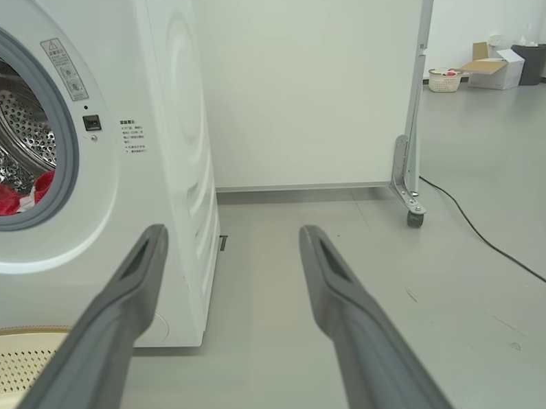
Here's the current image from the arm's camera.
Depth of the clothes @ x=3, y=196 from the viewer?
Around 539 mm

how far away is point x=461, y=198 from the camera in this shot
Around 1219 mm

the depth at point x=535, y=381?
Around 620 mm

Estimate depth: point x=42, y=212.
Around 479 mm

